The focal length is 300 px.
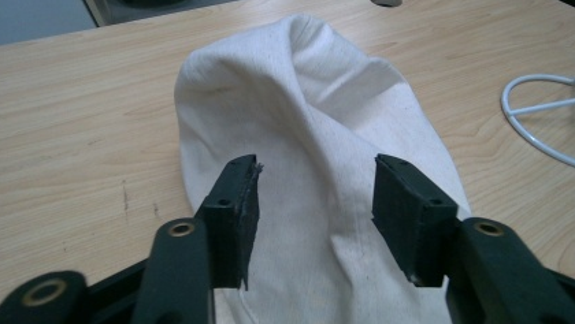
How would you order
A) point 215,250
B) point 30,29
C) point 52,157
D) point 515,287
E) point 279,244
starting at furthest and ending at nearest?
point 30,29, point 52,157, point 279,244, point 215,250, point 515,287

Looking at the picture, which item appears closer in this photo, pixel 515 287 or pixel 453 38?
pixel 515 287

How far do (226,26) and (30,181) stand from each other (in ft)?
0.911

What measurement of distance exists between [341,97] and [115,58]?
0.923 ft

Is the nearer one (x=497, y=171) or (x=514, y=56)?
(x=497, y=171)

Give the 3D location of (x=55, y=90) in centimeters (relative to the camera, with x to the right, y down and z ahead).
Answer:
(-24.0, -7.4, 30.3)

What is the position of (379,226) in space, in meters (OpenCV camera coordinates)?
(0.030, 0.021, 0.098)

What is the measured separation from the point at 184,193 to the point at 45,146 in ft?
0.457

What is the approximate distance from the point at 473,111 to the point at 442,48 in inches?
4.48

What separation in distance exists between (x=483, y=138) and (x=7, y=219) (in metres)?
0.400

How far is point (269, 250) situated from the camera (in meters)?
0.161

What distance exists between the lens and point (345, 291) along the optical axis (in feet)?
0.452

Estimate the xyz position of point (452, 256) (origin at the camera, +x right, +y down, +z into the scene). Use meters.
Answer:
(0.040, 0.023, 0.072)

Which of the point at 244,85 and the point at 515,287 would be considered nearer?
the point at 515,287

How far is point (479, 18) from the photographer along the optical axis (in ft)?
1.370

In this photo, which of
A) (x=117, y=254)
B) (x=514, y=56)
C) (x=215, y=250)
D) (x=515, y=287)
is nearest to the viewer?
(x=515, y=287)

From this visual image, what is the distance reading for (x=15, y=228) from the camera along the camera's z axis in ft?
0.695

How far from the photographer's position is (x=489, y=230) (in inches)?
2.70

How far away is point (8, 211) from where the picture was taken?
8.66 inches

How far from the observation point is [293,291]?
0.493ft

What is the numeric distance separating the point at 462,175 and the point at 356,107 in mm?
109

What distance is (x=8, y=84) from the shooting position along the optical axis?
12.14 inches

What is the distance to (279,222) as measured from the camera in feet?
0.537
